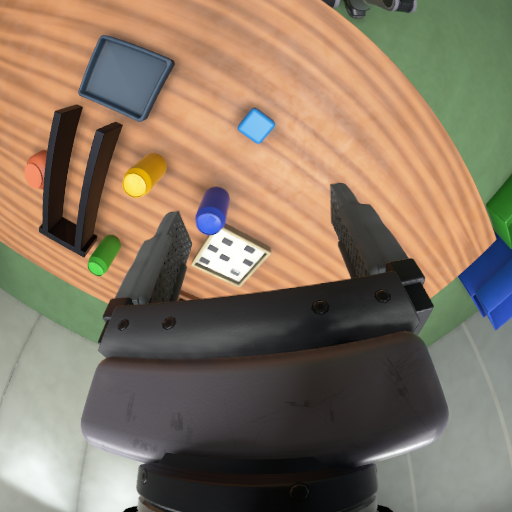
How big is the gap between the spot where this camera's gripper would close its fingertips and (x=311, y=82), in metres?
0.390

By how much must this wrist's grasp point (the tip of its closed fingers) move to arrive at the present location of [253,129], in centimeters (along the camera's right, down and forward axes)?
(-0.5, -20.6, 25.2)

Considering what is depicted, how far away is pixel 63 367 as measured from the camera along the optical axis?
90.17 inches

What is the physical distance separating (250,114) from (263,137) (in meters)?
0.051

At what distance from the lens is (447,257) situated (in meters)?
0.656

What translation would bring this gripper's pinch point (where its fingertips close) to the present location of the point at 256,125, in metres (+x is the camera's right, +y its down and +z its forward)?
(0.001, -0.211, 0.247)

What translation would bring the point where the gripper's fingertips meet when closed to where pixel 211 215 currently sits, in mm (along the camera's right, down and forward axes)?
(-82, -48, 285)

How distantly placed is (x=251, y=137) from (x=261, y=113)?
0.050m

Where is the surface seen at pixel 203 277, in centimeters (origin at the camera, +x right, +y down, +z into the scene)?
(-15.6, 6.4, 70.6)

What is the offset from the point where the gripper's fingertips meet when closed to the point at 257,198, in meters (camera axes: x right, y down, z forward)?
(0.003, -0.105, 0.390)

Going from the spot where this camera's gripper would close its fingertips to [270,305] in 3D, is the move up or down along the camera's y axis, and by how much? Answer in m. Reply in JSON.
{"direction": "down", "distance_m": 0.040}

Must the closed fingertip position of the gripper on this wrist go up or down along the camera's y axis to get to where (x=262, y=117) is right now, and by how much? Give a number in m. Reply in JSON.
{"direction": "up", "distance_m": 0.224}

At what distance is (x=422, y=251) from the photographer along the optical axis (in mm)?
640

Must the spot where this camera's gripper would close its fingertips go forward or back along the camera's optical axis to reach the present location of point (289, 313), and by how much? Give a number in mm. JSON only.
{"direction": "back", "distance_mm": 90}

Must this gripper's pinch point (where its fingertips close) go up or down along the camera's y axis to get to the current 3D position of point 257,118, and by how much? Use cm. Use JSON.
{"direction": "up", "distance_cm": 22.2}

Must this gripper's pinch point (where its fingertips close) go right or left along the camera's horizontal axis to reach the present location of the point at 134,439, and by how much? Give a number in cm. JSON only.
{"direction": "left", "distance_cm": 2.8}

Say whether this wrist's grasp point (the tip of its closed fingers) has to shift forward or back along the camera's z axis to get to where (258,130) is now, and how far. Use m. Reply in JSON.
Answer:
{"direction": "forward", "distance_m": 0.253}

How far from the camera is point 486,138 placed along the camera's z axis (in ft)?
3.412

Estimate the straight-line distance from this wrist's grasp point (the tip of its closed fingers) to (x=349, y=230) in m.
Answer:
0.066

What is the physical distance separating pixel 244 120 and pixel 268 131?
0.049 meters
